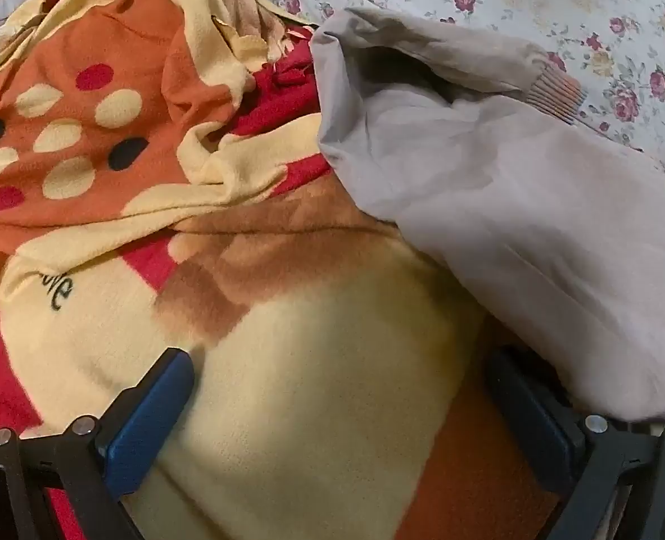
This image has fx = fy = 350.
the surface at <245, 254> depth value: 14 cm.
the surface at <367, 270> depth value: 12 cm.
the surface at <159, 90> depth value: 20 cm.
